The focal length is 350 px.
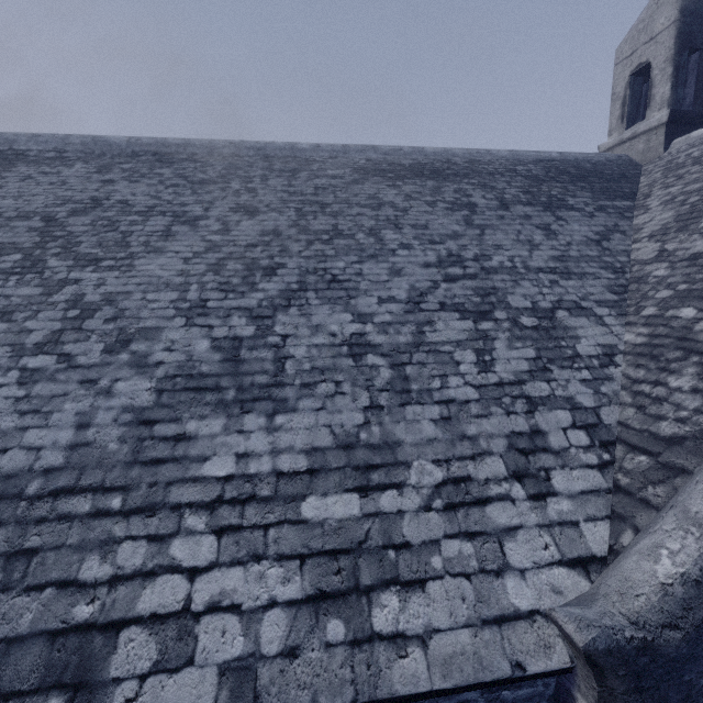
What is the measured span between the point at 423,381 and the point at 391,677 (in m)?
2.67

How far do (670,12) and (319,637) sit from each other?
44.7 ft

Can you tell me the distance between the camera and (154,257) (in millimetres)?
5223

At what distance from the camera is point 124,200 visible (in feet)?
20.4

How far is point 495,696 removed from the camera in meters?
2.91

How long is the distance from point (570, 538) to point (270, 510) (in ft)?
9.19

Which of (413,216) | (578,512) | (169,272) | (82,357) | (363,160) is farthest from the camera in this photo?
(363,160)

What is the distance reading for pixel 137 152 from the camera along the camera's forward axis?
7.38 metres

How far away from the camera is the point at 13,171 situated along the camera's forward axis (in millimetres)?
6645

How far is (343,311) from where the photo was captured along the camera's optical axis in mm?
4809

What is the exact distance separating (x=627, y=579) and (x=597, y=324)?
3.47m

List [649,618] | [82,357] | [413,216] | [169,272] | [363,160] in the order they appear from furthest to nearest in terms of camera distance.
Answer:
[363,160], [413,216], [169,272], [82,357], [649,618]

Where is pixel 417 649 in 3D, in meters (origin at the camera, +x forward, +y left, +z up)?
(2.69, -0.51, -2.28)

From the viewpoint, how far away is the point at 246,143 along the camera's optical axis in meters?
7.79

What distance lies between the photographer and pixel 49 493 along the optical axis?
314cm

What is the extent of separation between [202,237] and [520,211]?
5856 mm

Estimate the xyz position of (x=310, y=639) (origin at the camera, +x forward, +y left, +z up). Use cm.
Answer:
(268, 31, -219)

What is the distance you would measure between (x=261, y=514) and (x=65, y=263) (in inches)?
183

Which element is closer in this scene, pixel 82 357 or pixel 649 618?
pixel 649 618

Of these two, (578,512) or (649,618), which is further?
(578,512)

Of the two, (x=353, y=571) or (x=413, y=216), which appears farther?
(x=413, y=216)

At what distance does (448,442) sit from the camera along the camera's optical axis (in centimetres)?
377

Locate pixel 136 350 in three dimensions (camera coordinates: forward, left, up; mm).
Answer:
(4137, 2527, 6)
